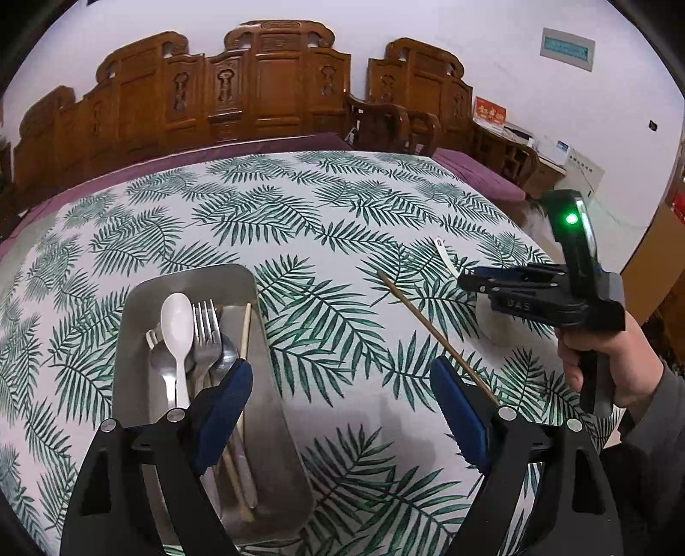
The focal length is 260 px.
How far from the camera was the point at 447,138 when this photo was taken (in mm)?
1296

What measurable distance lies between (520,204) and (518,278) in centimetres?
111.6

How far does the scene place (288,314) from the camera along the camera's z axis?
25.2 cm

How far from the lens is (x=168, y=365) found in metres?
0.178

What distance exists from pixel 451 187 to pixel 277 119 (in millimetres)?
918

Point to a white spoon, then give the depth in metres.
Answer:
(177, 325), 0.195 metres

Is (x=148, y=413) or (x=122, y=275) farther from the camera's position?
(x=122, y=275)

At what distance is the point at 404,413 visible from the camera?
7.71 inches

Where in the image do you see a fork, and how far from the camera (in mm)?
[206,327], 205 mm

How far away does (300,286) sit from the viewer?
0.918 feet

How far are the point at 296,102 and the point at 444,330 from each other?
1.234 m

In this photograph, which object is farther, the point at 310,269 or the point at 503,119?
the point at 503,119

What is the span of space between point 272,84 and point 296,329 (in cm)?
123.5

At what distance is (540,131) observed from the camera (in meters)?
1.202

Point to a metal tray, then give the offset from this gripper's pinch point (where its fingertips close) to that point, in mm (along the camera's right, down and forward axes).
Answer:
[274, 432], offset (-51, 72, 43)

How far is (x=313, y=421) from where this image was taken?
7.26 inches

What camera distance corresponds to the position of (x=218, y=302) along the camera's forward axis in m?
0.237

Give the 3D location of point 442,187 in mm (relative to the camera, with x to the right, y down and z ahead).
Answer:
(232, -241, 545)

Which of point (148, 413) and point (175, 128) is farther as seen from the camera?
point (175, 128)

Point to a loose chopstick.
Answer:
(428, 327)

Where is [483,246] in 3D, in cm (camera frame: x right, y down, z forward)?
(23.3, -7.4, 38.8)
